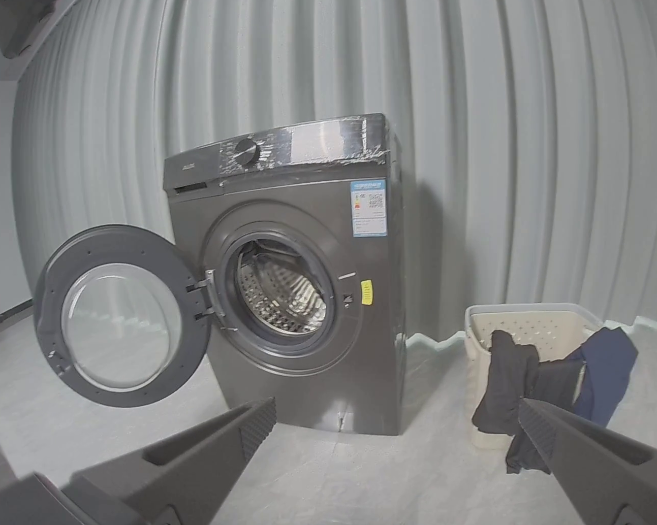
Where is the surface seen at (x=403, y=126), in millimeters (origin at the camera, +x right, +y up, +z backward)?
(270, 530, -923)

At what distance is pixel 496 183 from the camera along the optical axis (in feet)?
2.792

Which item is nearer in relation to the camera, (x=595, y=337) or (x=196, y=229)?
(x=595, y=337)

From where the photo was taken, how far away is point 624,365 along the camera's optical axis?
0.316 metres

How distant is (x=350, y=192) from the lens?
511mm

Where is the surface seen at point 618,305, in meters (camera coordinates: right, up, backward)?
(1.416, -0.215, -0.799)

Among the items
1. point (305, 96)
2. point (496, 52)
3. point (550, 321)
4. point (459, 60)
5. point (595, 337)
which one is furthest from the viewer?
point (305, 96)

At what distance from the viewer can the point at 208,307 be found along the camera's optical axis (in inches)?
27.68

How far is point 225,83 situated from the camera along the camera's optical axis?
1.078 m

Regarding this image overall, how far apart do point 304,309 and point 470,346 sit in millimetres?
568

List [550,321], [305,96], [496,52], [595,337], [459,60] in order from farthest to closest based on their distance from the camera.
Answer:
[305,96]
[459,60]
[496,52]
[550,321]
[595,337]

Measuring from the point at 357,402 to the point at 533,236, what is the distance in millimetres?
915

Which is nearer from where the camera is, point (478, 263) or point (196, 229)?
point (196, 229)

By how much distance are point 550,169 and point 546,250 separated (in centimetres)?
33.9

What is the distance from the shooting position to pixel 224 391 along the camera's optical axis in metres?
0.833

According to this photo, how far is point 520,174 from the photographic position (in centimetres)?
84.3

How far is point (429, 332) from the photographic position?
1.111 metres

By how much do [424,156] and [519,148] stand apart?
399mm

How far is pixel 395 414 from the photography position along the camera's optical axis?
2.085ft

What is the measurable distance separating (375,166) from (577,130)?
0.964 meters

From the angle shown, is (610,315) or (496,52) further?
(610,315)

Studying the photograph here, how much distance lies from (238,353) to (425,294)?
0.769 meters

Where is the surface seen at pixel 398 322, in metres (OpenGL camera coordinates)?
(0.177, -0.157, -0.654)
